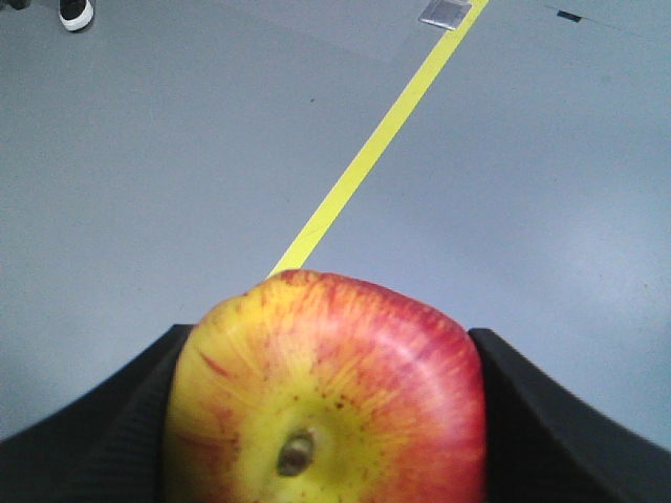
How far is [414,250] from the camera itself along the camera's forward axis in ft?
4.062

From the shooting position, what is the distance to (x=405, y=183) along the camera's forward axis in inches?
52.22

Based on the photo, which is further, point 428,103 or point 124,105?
point 124,105

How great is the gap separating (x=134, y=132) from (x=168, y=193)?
0.253 metres

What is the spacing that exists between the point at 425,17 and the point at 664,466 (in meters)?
1.677

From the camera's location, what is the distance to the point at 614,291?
1126 millimetres

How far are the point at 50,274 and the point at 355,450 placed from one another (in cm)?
143.8

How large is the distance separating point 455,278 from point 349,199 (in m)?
0.336

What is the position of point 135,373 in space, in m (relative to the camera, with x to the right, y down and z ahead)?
(-0.037, 0.026, 0.096)

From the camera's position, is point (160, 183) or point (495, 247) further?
point (160, 183)

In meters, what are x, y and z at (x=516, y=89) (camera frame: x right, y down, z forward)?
(0.486, -0.387, 1.412)

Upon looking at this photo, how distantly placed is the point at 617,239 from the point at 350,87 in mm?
803

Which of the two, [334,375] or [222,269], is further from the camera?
[222,269]

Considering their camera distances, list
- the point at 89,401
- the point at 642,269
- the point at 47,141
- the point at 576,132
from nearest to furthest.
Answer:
the point at 89,401
the point at 642,269
the point at 576,132
the point at 47,141

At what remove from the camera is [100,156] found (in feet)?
4.875

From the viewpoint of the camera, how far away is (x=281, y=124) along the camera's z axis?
1.471m

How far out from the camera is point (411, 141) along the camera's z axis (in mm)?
1385

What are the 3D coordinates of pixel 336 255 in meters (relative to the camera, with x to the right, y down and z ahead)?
(-0.002, 0.056, 1.262)

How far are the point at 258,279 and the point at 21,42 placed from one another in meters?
1.243

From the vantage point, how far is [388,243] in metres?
1.256

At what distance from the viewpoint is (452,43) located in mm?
1524

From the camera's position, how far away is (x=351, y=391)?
3.69 inches

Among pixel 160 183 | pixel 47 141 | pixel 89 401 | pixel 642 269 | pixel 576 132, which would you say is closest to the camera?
pixel 89 401
